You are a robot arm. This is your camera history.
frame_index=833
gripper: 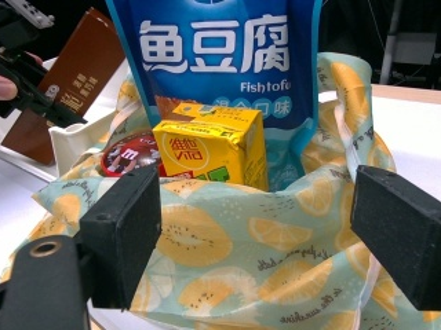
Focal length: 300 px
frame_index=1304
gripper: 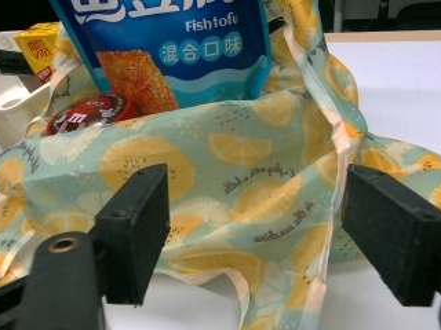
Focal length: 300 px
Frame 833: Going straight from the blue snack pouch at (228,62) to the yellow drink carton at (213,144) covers 67 mm.
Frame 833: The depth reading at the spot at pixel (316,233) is 152 mm.
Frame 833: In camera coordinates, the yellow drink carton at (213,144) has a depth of 180 mm.
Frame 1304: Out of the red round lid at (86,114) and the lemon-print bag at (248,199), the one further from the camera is the red round lid.
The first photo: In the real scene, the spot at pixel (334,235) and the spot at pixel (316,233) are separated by 12 mm, point to point.
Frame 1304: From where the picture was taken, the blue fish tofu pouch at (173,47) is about 208 mm away.
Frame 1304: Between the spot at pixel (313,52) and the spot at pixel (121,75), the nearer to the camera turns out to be the spot at pixel (313,52).
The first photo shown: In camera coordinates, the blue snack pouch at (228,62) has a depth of 209 mm.
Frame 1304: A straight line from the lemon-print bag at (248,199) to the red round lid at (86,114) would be 133 mm long.
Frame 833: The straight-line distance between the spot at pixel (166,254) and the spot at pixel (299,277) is 75 mm.
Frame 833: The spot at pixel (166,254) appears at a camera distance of 174 mm.
